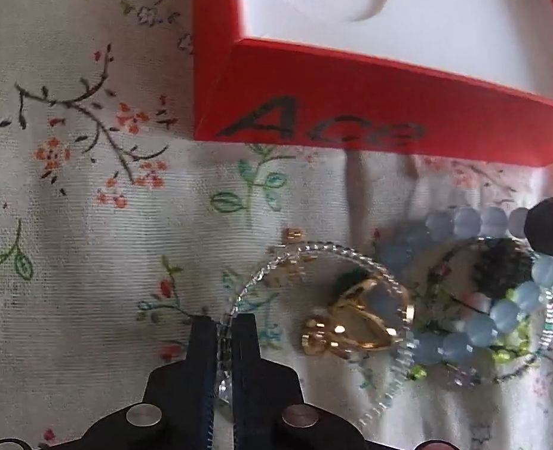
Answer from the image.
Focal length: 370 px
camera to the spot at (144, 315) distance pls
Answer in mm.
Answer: 121 millimeters
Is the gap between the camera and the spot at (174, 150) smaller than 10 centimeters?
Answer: no
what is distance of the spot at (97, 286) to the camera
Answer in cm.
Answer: 11.7 centimeters
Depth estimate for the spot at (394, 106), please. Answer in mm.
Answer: 126 millimeters
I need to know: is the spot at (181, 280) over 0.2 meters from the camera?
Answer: no
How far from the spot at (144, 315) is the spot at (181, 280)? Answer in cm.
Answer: 1.5 centimeters
